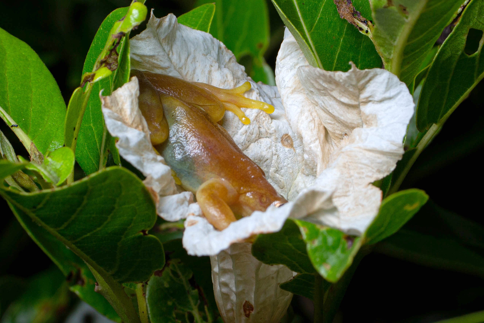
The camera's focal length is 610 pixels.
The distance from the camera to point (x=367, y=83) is 98mm.
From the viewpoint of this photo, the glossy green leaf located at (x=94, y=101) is 116mm away.
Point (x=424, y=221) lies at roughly 145mm from the camera.
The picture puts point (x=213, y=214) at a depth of 99mm.
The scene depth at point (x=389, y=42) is 102mm.
